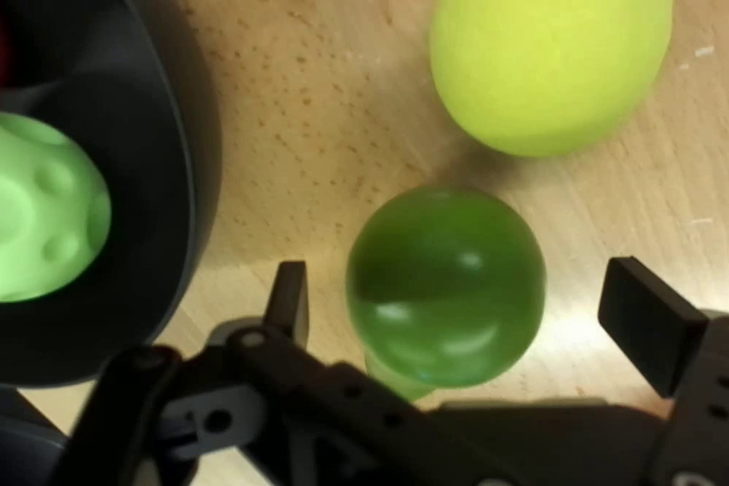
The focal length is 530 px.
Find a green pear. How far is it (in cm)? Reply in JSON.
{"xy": [446, 285], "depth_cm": 14.8}
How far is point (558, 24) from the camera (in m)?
0.120
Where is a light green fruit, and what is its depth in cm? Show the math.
Pixel: (5, 207)
Edge pixels: (9, 113), (9, 302)
Size in the image = 302 - 113 = 189 px
Actual size ≈ 6.2 cm
Depth = focal length × actual size / size in the image = 530 × 6.2 / 189 = 17.4 cm
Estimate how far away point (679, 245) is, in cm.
19.2
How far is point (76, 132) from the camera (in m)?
0.205
